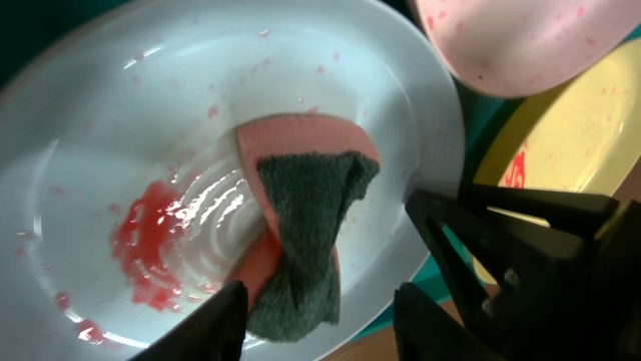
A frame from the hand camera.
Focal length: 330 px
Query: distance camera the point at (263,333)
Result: Looks like 13 centimetres.
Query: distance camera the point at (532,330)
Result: Looks like 12 centimetres.
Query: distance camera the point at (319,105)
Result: Looks like 13 centimetres.
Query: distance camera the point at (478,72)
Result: Looks like 15 centimetres.
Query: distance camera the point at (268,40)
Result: Looks like 10 centimetres.
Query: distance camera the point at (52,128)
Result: Looks like 9 centimetres.
